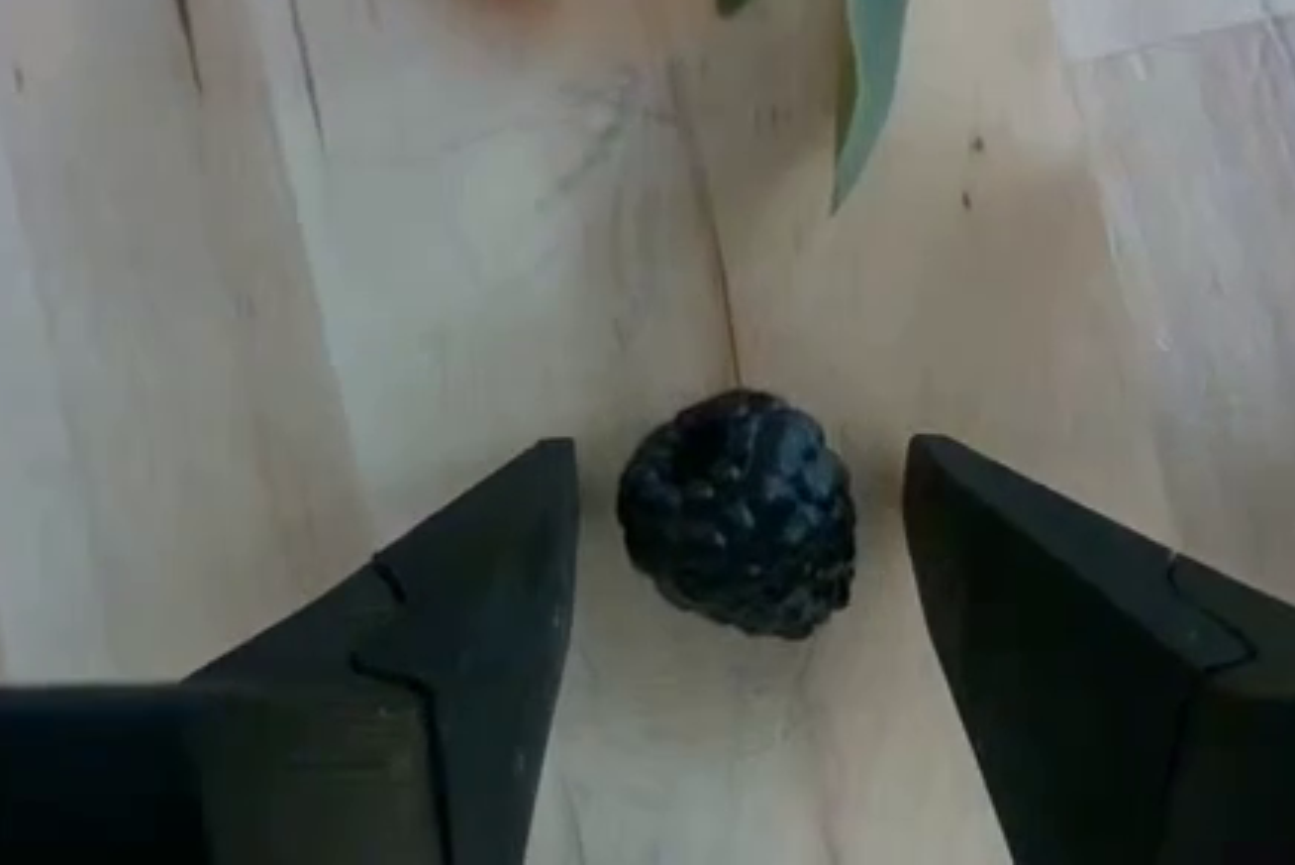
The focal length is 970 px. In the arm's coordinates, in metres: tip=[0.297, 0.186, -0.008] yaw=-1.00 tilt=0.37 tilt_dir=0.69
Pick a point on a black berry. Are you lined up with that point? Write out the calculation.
Black berry: at (738, 512)
Spot straight below the gripper: (766, 490)
Gap right in the picture ≈ -0.004 m
Gap up in the picture ≈ 0.000 m
Picture right, in the arm's axes = (cos(yaw), sin(yaw)) = (cos(-1.00), sin(-1.00)) = (0.540, -0.841)
Picture up, in the arm's axes = (-sin(yaw), cos(yaw)) = (0.841, 0.540)
Move = gap right × picture right + gap up × picture up = -0.004 × (0.540, -0.841) + 0.000 × (0.841, 0.540) = (-0.002, 0.003) m
Target = tip + move = (0.297, 0.186) + (-0.002, 0.003) = (0.295, 0.189) m
Length of the move = √((-0.002)² + 0.003²) = 0.004 m
Lined up (within 0.02 m)? 0.004 < 0.02, so yes
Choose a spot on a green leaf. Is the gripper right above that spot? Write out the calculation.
Green leaf: at (877, 4)
Spot straight below the gripper: (766, 490)
Gap right in the picture ≈ 0.012 m
Gap up in the picture ≈ 0.054 m
Picture right, in the arm's axes = (cos(yaw), sin(yaw)) = (cos(-1.00), sin(-1.00)) = (0.540, -0.841)
Picture up, in the arm's axes = (-sin(yaw), cos(yaw)) = (0.841, 0.540)
Move = gap right × picture right + gap up × picture up = 0.012 × (0.540, -0.841) + 0.054 × (0.841, 0.540) = (0.052, 0.019) m
Target = tip + move = (0.297, 0.186) + (0.052, 0.019) = (0.349, 0.205) m
Length of the move = √(0.052² + 0.019²) = 0.055 m
Lined up (within 0.02 m)? 0.055 ≥ 0.02, so no
